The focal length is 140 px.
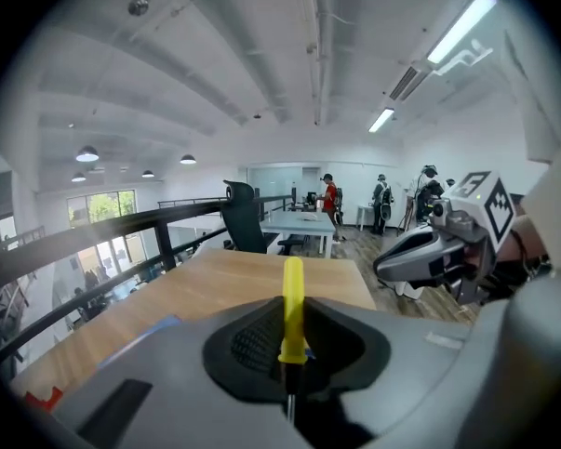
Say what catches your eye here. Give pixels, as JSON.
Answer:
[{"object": "yellow handle", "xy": [293, 304]}]

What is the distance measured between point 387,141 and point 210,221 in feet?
23.023

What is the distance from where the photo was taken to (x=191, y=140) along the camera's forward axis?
4.986m

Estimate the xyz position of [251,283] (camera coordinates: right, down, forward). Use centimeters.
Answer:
(-10.5, 21.3, 47.7)

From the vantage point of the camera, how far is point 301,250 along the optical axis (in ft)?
9.059

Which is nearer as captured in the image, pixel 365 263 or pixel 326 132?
pixel 365 263

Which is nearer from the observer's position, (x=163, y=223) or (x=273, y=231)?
(x=163, y=223)

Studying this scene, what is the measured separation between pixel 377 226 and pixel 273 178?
12.546 ft

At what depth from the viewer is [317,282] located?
0.479 metres

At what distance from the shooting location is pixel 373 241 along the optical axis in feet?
10.227

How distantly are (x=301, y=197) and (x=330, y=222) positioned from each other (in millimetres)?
3488

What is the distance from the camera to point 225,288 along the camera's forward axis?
1.463ft

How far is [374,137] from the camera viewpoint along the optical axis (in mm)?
3671

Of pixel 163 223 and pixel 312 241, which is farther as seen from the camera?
pixel 312 241

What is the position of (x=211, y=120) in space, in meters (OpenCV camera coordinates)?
(-2.423, -3.636, 4.055)

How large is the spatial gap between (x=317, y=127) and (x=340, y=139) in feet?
2.825

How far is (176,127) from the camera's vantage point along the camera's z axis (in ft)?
12.575

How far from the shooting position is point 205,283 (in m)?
0.469
